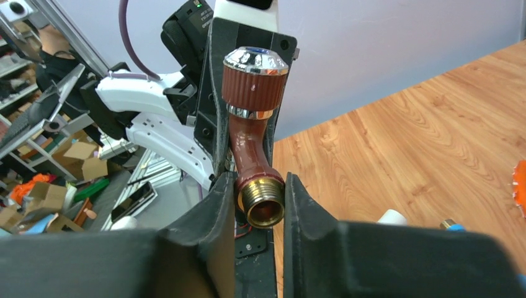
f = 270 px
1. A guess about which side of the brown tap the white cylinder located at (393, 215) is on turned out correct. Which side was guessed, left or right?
right
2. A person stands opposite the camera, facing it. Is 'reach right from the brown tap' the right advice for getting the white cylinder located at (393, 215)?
no
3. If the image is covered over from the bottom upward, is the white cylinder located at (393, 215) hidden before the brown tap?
yes
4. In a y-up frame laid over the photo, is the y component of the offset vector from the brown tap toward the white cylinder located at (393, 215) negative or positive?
negative
